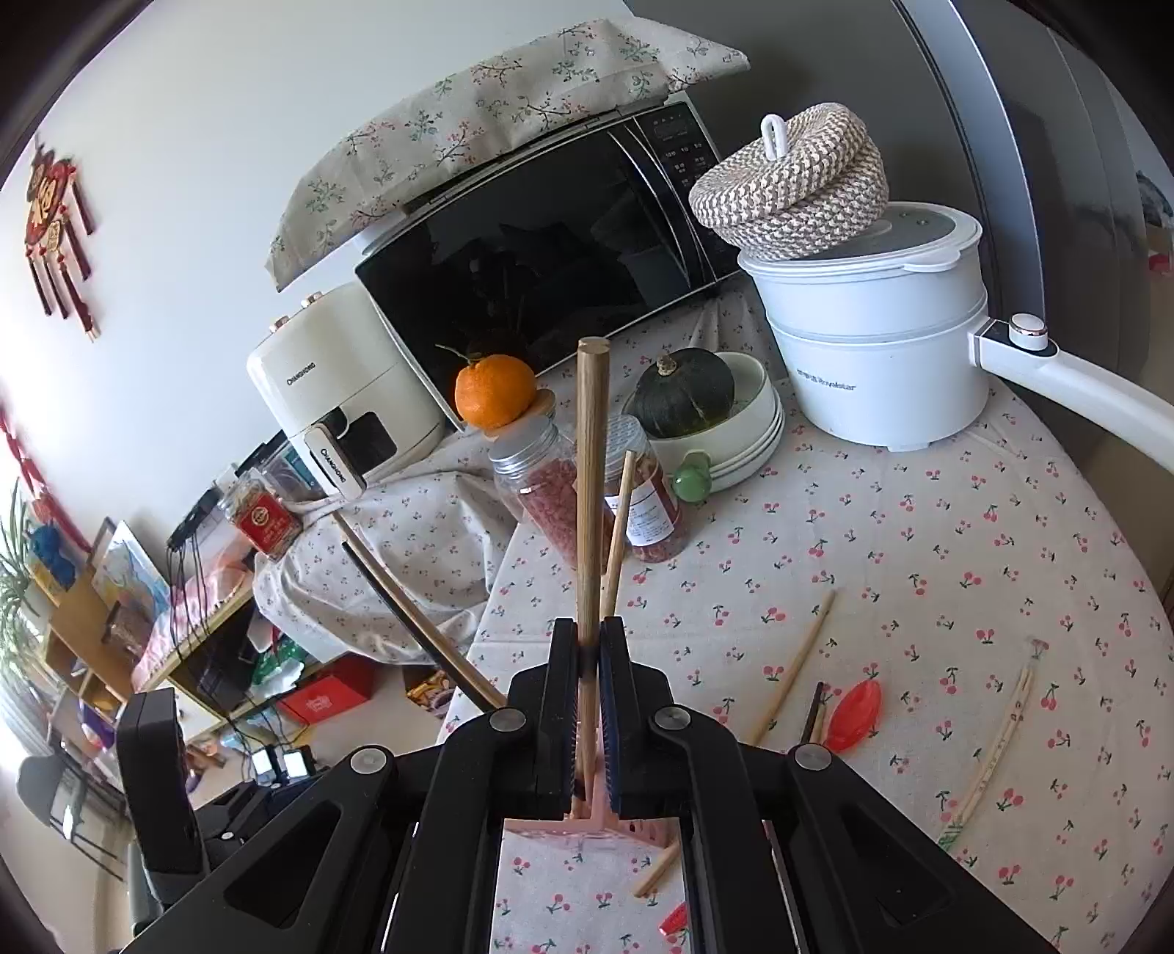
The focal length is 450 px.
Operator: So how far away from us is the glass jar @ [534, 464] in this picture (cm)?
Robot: Approximately 34.0 centimeters.
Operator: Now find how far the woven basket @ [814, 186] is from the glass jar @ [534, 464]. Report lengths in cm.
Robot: ~29.0 centimeters
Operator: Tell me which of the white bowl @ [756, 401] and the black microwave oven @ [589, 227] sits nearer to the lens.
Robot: The white bowl is closer.
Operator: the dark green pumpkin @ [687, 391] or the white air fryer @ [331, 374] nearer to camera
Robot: The dark green pumpkin, it seems.
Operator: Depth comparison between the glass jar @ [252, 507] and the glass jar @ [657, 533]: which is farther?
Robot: I think the glass jar @ [252, 507].
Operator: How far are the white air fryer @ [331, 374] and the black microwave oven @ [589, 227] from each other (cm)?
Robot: ~38.4 centimeters
